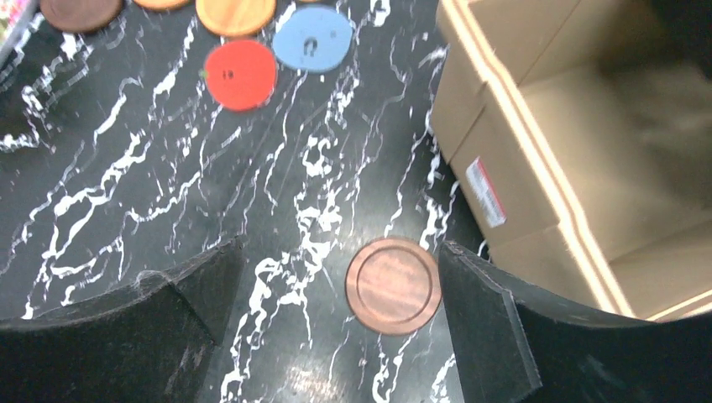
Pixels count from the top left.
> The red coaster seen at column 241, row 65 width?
3.0 inches.
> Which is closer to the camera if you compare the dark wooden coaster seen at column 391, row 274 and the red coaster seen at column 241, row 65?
The dark wooden coaster.
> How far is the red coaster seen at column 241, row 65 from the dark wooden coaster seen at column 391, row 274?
10.9 inches.
